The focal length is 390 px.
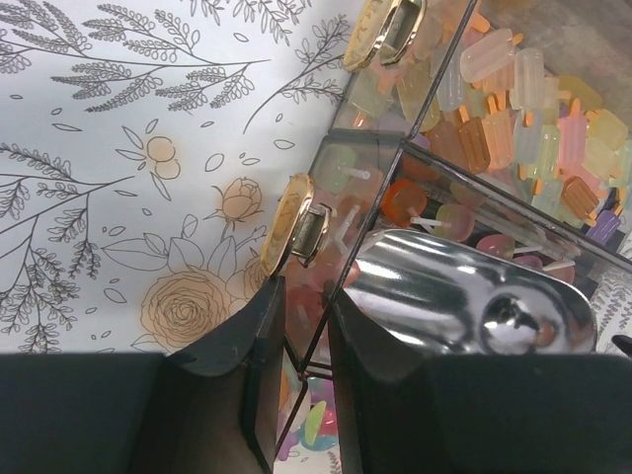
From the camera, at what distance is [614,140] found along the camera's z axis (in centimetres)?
20.9

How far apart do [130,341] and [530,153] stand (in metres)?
0.21

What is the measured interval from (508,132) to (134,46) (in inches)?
6.56

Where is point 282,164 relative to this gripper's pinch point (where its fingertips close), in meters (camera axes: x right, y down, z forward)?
(-0.010, -0.051, 0.021)

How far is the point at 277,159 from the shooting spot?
169mm

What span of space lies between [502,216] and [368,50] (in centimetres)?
12.3

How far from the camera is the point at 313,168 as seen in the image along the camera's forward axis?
6.77 inches

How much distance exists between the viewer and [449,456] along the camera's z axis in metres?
0.03

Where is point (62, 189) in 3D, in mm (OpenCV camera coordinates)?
(-94, -20, 147)

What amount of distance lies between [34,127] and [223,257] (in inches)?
3.37

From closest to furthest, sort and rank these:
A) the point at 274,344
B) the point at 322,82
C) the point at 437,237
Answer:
the point at 274,344
the point at 322,82
the point at 437,237

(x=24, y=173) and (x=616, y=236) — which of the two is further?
(x=616, y=236)

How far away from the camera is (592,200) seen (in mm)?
216

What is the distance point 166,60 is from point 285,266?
0.297 feet

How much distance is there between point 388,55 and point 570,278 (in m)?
0.18

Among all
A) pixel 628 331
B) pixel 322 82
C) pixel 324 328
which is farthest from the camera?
pixel 628 331

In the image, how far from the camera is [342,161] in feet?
0.49

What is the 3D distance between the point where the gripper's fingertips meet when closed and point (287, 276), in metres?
0.009

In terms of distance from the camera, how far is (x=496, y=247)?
0.21m

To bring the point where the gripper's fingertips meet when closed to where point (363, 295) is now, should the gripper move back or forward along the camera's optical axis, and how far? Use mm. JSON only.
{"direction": "forward", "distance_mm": 35}

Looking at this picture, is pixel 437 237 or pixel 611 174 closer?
pixel 437 237

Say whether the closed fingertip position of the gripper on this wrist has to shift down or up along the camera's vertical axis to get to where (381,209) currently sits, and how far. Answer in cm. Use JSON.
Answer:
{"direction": "up", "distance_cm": 3.2}

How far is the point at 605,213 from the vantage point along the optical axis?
22.6cm

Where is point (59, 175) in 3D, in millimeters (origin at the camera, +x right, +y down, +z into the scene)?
(-94, -25, 145)

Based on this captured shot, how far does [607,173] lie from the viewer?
0.703 feet

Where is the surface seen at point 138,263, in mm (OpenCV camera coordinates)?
(-72, 10, 163)

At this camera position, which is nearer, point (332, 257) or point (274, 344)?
point (274, 344)
